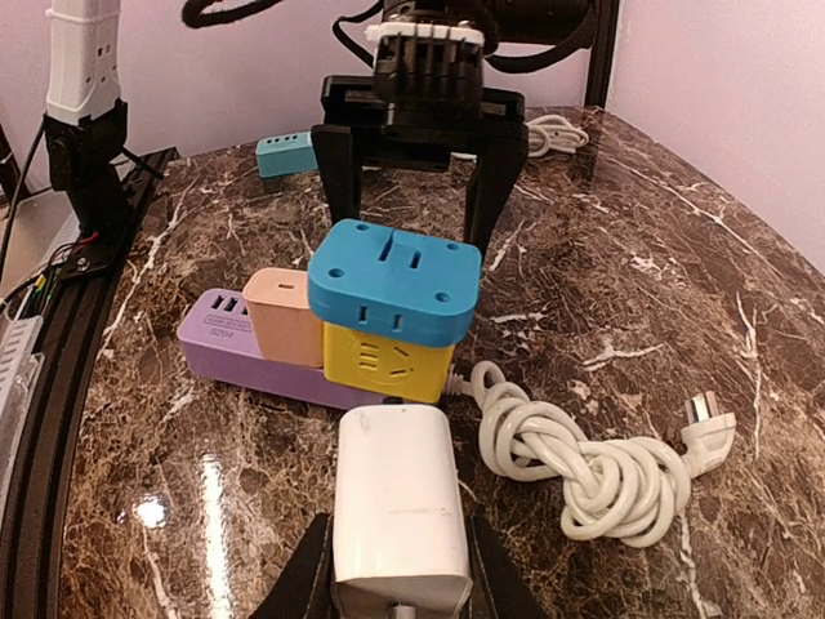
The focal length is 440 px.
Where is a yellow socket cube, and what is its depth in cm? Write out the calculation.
Pixel: (379, 364)
Endpoints: (324, 353), (447, 375)
Apparent span = √((447 − 324)² + (375 − 353)²) = 125 px
Real span ≈ 5.4 cm
Depth = focal length × real span ÷ apparent span = 440 × 5.4 ÷ 125 = 19.0 cm
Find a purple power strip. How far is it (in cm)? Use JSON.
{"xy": [222, 351], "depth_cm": 23.2}
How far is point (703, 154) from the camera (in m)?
0.51
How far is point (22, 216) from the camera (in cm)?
47.9
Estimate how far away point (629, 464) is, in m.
0.17
